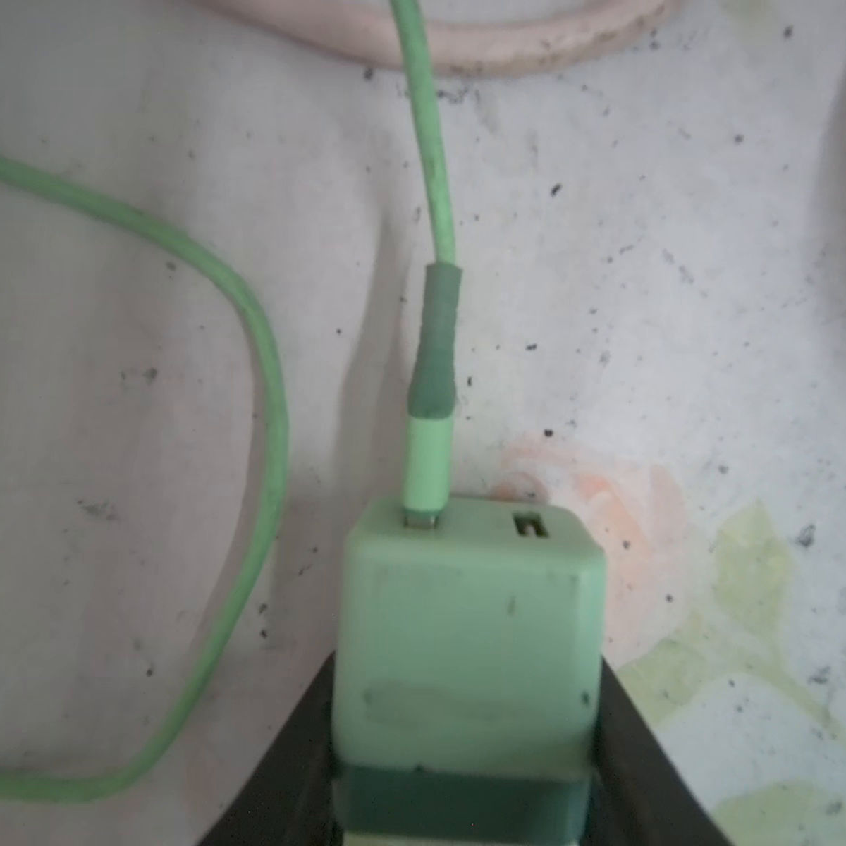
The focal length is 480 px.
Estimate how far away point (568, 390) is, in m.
0.09
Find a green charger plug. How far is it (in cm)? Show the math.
Location: (467, 682)
Endpoints: (336, 660), (599, 679)
Apparent size = sqrt((599 - 336)**2 + (679 - 660)**2) = 264 px
Physical size ~ 3.9 cm
Depth = focal length * physical size / apparent size = 480 * 3.9 / 264 = 7.1 cm
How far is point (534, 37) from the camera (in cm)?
8.4
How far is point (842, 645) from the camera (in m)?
0.10
